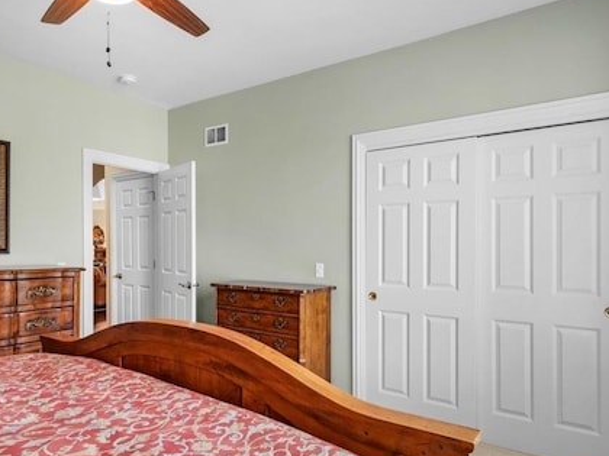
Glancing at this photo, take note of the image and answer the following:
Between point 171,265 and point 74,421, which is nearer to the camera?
point 74,421

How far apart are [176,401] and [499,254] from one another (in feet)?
7.65

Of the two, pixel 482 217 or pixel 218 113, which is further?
pixel 218 113

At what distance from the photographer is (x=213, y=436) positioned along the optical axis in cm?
104

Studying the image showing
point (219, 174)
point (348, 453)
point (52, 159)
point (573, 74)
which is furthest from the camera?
point (219, 174)

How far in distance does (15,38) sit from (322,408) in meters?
3.20

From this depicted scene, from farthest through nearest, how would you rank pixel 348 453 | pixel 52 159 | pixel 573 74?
pixel 52 159
pixel 573 74
pixel 348 453

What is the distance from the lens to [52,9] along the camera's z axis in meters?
2.02

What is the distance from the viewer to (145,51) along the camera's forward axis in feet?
10.3

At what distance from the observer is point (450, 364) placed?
9.89ft

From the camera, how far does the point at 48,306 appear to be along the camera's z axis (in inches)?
111

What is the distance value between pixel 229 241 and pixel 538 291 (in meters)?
2.45

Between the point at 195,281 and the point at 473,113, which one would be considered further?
the point at 195,281

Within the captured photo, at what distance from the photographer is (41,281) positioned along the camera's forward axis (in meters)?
2.79

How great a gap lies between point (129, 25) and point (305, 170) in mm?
1632

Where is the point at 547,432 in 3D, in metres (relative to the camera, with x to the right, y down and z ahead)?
(1.44, 1.23, 2.71)

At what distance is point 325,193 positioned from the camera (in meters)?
3.53

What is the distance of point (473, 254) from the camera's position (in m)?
2.97

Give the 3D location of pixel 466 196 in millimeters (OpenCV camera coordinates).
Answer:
(1046, -203, 3002)

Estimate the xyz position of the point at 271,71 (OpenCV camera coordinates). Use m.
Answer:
(-0.28, -1.27, 3.63)

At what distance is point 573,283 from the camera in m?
2.70

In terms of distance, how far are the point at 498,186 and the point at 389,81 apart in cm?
107

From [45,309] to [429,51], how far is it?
3147mm
